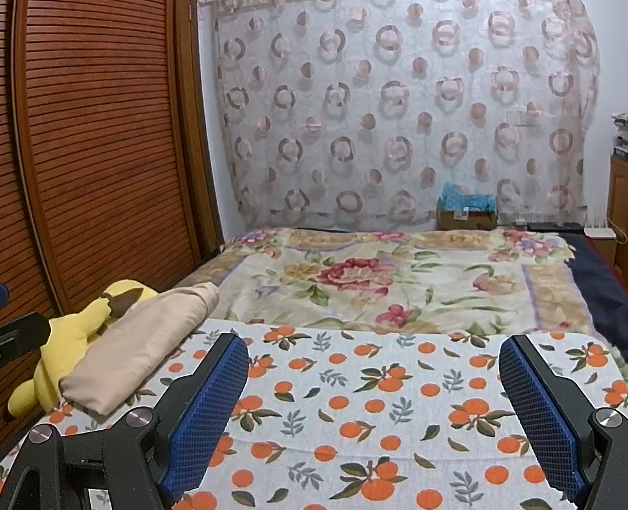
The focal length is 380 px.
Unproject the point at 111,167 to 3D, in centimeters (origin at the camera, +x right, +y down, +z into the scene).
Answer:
(-61.3, -24.8, 102.0)

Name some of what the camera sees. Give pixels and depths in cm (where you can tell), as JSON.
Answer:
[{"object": "yellow plush toy", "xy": [72, 338]}, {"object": "beige folded garment", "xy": [140, 344], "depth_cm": 48.2}, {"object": "orange-print cloth", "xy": [377, 437], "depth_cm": 34.0}]

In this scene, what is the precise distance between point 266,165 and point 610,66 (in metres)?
2.155

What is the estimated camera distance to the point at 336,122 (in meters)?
2.105

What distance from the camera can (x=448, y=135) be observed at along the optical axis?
1.951m

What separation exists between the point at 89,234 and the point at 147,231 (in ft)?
0.852

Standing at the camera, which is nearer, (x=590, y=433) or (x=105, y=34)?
(x=590, y=433)

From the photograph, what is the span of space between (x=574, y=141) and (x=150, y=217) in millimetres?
2095

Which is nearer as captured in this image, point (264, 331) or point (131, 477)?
point (131, 477)

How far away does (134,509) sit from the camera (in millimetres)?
55

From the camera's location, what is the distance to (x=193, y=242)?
1445mm

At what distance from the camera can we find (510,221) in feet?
6.331

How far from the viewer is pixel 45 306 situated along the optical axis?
0.810 meters

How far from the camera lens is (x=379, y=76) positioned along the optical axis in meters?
1.936

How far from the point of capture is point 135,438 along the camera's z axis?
2.88 inches

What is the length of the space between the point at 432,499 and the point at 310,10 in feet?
7.462

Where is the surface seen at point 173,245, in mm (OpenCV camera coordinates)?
(-508, -28, 1335)

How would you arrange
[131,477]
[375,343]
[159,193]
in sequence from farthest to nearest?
[159,193] → [375,343] → [131,477]
